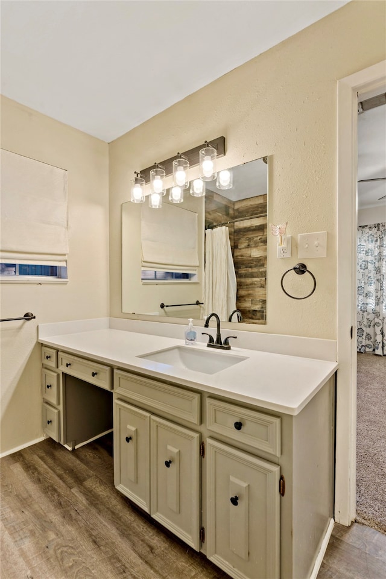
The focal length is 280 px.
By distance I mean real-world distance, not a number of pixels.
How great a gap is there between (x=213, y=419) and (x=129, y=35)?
1.95 m

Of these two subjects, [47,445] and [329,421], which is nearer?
[329,421]

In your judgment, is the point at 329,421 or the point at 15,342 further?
the point at 15,342

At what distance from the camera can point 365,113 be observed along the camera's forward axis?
86.0 inches

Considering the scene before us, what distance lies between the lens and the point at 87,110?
2.10m

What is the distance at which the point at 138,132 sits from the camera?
230 centimetres

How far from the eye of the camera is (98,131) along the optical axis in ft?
7.77

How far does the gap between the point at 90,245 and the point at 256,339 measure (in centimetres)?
163

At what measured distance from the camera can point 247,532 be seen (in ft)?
3.32

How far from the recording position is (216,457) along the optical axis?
1.09 meters

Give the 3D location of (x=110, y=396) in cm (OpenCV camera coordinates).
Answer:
(-65, 85, 225)

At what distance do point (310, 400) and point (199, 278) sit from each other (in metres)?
1.09

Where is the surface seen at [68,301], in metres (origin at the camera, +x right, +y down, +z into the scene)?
(-1.01, 0.10, 2.30)

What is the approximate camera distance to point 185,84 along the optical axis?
73.2 inches

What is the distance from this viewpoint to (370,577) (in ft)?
3.70

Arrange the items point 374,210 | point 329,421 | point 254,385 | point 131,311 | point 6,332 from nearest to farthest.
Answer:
point 254,385 < point 329,421 < point 6,332 < point 131,311 < point 374,210

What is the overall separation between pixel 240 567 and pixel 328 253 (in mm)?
1351

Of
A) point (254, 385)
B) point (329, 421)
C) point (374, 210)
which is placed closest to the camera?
point (254, 385)

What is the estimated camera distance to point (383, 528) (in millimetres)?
1354

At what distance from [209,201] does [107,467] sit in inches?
73.1

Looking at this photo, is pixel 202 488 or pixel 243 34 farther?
pixel 243 34

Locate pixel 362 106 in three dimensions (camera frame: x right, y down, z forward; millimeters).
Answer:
(993, -1070, 1654)

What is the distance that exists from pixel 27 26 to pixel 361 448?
3277 millimetres
